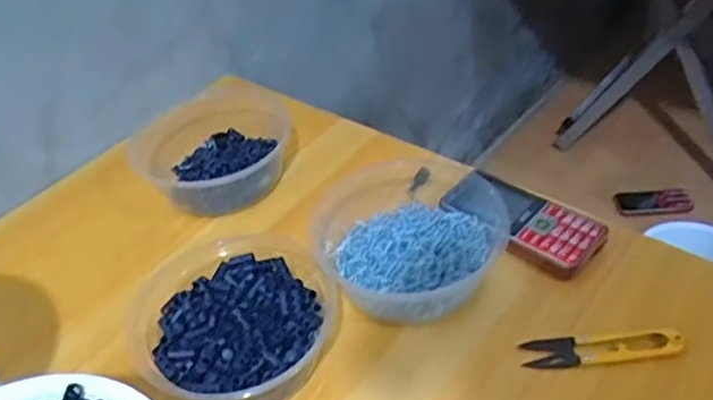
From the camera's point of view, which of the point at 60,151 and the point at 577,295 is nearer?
the point at 577,295

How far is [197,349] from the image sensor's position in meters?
0.465

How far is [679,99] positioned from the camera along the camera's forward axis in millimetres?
1538

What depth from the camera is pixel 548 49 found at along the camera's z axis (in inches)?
62.12

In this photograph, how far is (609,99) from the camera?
1.314m

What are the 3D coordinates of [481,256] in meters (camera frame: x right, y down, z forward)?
(0.094, 0.043, 0.521)

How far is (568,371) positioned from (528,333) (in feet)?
0.130

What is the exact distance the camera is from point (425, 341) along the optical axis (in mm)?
493

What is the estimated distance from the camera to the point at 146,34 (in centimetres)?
70.9

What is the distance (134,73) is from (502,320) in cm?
45.0

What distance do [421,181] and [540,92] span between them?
3.027ft

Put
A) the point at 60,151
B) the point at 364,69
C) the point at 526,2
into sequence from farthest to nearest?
the point at 526,2, the point at 364,69, the point at 60,151

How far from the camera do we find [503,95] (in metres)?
1.401

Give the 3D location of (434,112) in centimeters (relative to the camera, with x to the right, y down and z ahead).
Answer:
(13.4, -15.0, 118.5)

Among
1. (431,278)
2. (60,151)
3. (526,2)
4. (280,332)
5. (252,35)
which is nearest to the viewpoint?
(280,332)

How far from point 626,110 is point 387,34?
57.1 cm

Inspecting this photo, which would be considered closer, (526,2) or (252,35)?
(252,35)

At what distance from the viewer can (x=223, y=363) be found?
17.78 inches

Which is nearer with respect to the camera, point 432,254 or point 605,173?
point 432,254

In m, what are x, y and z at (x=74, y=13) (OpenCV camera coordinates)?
(-0.265, -0.176, 0.650)

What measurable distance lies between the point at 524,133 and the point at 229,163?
0.926 meters

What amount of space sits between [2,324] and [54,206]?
0.437 feet

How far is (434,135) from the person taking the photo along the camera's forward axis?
120.1 cm
